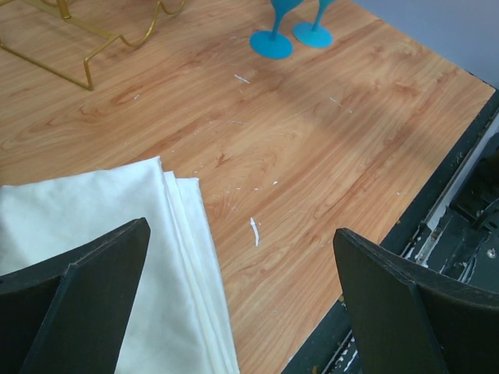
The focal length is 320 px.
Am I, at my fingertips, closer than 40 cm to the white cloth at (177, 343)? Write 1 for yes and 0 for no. 1
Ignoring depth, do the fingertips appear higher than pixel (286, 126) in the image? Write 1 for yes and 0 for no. 0
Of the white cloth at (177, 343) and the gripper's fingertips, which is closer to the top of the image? the gripper's fingertips
